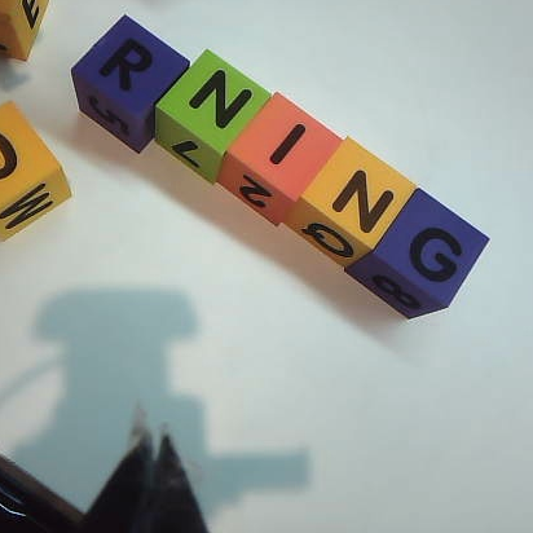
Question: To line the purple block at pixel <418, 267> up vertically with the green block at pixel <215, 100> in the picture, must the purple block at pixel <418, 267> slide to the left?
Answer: yes

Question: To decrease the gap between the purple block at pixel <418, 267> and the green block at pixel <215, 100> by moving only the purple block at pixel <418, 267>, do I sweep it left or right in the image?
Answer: left

